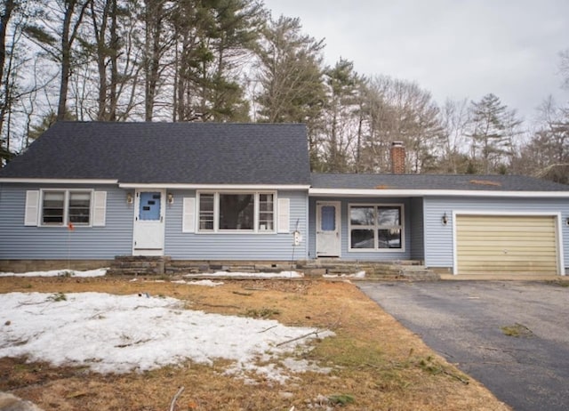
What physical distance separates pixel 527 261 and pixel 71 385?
13332 mm

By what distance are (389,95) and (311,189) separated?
17.5 meters

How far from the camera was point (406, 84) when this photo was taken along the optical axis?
27.1 meters

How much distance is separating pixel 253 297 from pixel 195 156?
6.94 meters

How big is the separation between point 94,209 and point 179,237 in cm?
272

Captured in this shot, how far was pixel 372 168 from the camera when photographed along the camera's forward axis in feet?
84.9

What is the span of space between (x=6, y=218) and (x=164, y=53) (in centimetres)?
1201

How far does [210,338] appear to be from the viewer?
4.29m

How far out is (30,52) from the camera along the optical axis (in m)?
18.0

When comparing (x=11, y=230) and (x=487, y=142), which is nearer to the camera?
(x=11, y=230)

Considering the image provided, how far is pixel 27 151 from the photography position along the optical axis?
41.3 feet

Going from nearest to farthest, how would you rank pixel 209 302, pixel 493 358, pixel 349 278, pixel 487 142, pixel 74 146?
pixel 493 358 → pixel 209 302 → pixel 349 278 → pixel 74 146 → pixel 487 142

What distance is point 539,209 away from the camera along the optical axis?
41.0 feet

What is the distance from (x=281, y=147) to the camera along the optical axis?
1356 centimetres

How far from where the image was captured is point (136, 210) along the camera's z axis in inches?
470

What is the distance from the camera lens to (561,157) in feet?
82.0

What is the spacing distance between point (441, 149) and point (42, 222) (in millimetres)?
24249

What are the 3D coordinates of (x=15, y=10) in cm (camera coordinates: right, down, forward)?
(-1107, -803, 1594)

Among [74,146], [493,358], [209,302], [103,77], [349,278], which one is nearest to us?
[493,358]

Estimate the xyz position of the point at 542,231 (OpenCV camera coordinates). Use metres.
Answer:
(8.36, 0.85, 12.54)

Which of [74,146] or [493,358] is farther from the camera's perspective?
[74,146]

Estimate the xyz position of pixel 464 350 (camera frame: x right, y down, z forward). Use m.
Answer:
(2.03, 1.63, 4.36)
